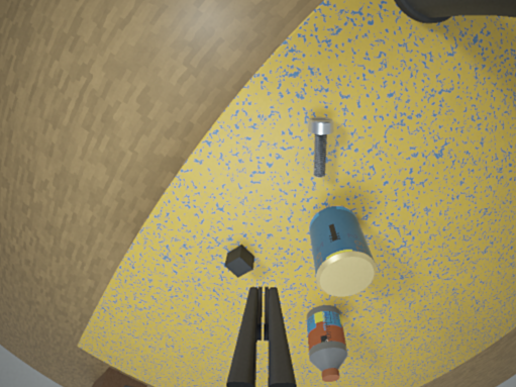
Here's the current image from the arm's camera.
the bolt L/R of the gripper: right
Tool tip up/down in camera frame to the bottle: down
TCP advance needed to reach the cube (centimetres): 21.0
